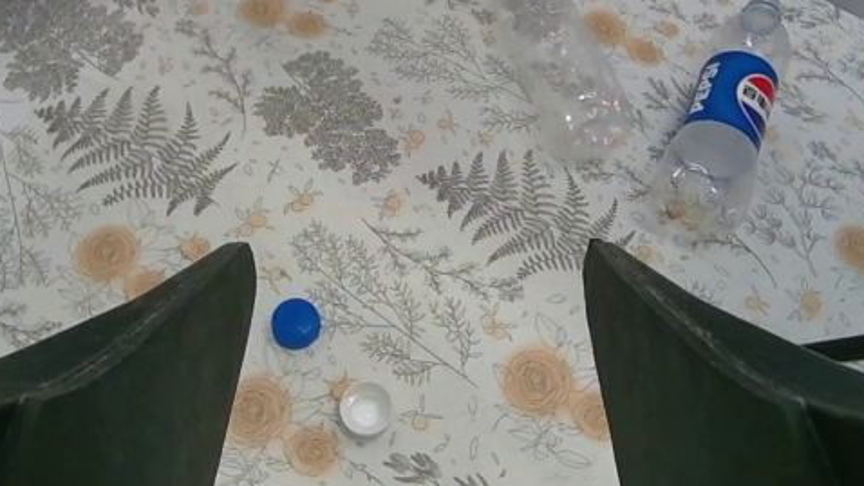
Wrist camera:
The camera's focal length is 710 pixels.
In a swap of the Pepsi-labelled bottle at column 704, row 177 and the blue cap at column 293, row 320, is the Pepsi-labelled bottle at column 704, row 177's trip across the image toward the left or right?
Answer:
Left
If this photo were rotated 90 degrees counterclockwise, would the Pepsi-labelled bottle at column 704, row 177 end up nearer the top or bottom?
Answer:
Top
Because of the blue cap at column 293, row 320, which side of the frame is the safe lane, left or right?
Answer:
Right
